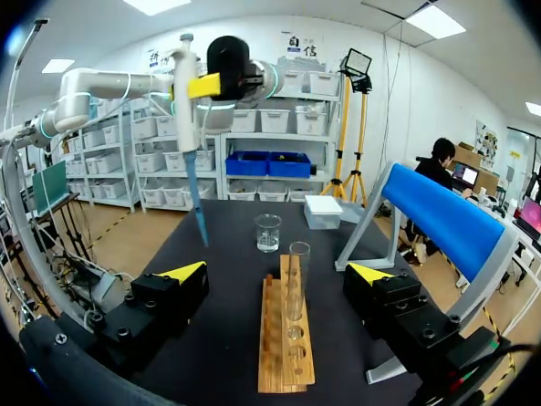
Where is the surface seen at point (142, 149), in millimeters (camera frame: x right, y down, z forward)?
(-1873, -767, 2284)

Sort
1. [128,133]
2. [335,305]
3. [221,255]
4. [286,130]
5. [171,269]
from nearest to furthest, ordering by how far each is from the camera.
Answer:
[335,305] → [171,269] → [221,255] → [286,130] → [128,133]

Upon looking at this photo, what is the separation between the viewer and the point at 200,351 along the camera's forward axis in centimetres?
23.1

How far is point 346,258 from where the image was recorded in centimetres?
41.4

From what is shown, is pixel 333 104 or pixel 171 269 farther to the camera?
pixel 333 104

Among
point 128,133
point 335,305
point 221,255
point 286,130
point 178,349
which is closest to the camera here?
point 178,349

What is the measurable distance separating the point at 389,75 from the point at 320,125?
4.892 feet

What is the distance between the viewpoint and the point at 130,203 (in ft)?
7.066

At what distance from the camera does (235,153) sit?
2.213 meters

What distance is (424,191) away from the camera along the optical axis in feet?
0.705

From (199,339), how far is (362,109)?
2.181 m

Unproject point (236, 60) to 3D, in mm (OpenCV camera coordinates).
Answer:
(-53, -213, 229)

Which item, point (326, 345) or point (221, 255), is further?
point (221, 255)

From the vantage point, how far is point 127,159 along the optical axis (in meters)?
2.160

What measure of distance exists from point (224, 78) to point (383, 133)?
259.3 cm

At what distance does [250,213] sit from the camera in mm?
689

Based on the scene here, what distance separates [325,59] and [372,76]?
2.202ft

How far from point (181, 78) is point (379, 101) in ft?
8.752

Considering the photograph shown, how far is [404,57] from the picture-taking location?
163.8cm

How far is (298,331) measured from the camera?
205 millimetres

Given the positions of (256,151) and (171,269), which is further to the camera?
(256,151)

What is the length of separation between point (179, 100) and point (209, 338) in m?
0.354

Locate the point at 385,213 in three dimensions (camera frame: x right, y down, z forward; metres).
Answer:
(1.584, 0.160, 2.322)
